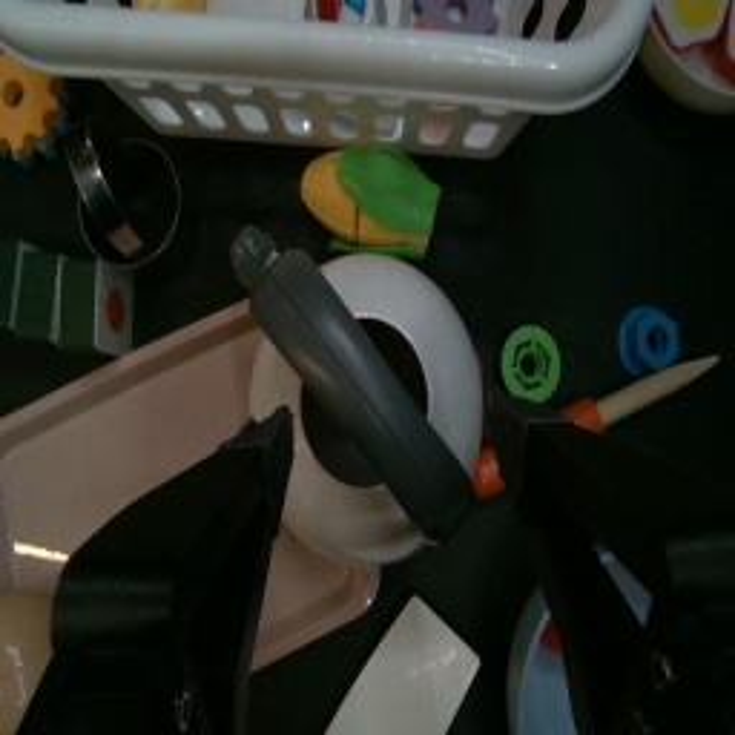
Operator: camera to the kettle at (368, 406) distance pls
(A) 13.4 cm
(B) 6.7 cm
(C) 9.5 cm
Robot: (A)
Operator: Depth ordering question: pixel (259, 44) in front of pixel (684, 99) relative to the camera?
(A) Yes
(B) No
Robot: (A)
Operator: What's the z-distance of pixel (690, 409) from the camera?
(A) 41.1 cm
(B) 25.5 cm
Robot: (B)
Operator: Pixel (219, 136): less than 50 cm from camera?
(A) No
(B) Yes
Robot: (B)
